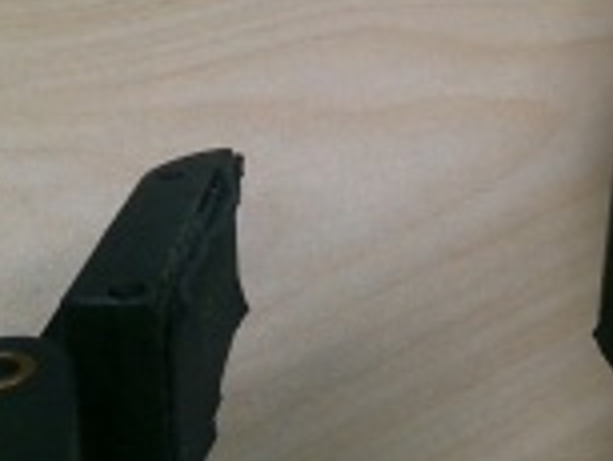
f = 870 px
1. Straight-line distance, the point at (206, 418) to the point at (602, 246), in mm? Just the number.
88
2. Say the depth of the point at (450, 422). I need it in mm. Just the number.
128
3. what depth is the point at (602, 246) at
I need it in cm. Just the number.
14.7
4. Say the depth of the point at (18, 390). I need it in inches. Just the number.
2.7
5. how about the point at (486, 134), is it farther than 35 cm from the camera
No
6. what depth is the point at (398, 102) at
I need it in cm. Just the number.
15.3
